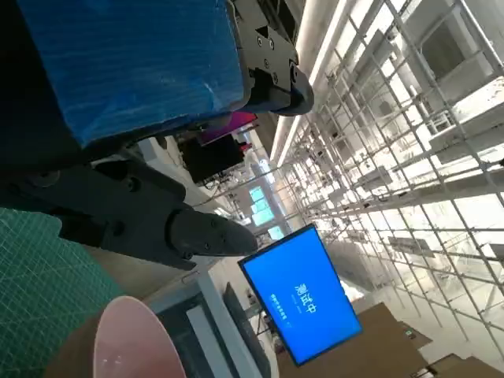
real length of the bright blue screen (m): 0.51
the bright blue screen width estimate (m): 0.33
